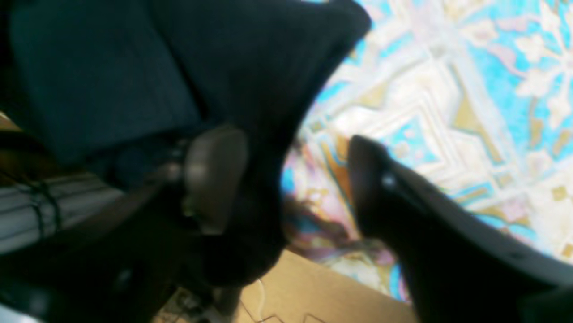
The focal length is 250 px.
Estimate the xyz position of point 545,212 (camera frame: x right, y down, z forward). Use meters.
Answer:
(0.132, 0.026, 0.123)

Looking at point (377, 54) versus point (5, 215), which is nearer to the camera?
point (377, 54)

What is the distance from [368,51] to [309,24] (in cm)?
3.8

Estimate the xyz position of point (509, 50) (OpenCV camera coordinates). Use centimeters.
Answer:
(11.0, -5.5, 11.9)

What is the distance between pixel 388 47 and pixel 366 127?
4.5 centimetres

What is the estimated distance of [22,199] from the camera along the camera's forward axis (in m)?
0.221

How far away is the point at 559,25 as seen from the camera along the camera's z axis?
0.367ft

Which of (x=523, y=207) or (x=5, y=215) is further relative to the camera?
(x=5, y=215)

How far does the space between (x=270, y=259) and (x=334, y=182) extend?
0.207ft

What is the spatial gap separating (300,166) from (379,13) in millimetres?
98

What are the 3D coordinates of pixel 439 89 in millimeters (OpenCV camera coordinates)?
(82, -39, 131)

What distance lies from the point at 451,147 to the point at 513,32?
6.1 centimetres

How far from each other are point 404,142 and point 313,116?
55 millimetres

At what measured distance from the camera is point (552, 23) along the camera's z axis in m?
0.113

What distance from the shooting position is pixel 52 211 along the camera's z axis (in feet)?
0.746

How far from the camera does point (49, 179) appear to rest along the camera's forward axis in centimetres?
24.3

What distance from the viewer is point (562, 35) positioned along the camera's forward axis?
112 mm

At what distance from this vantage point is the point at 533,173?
0.123 meters

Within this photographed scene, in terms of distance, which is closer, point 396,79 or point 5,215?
point 396,79

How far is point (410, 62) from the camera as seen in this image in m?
0.134

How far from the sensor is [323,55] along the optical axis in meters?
0.126
